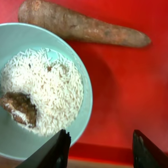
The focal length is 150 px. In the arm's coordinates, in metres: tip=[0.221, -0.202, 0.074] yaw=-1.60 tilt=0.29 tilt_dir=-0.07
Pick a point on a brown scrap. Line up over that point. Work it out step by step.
Brown scrap: pixel (19, 108)
Spot straight below the gripper: (99, 101)
Offset right in the picture: about -0.080 m
Offset up in the picture: about 0.000 m
Picture right, in the arm's axes = (cos(yaw), sin(yaw)) = (cos(-1.60), sin(-1.60)) = (-0.029, -1.000)
Picture up, in the arm's axes = (-sin(yaw), cos(yaw)) = (1.000, -0.029)
Move = offset right * picture right + offset up * picture up = -0.080 * (-0.029, -1.000) + 0.000 * (1.000, -0.029) = (0.002, 0.080) m
New position = tip + move = (0.221, -0.202) + (0.002, 0.080) = (0.223, -0.122) m
Length of the move = sqrt(0.002^2 + 0.080^2) = 0.080 m
Lined up to begin with (within 0.02 m)? 0.080 >= 0.02, so no
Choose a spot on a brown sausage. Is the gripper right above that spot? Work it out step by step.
Brown sausage: pixel (82, 26)
Spot straight below the gripper: (99, 101)
Offset right in the picture: about -0.016 m
Offset up in the picture: about 0.079 m
Picture right, in the arm's axes = (cos(yaw), sin(yaw)) = (cos(-1.60), sin(-1.60)) = (-0.029, -1.000)
Picture up, in the arm's axes = (-sin(yaw), cos(yaw)) = (1.000, -0.029)
Move = offset right * picture right + offset up * picture up = -0.016 * (-0.029, -1.000) + 0.079 * (1.000, -0.029) = (0.079, 0.014) m
New position = tip + move = (0.221, -0.202) + (0.079, 0.014) = (0.300, -0.188) m
Length of the move = sqrt(0.079^2 + 0.014^2) = 0.080 m
Lined up (within 0.02 m)? 0.080 >= 0.02, so no
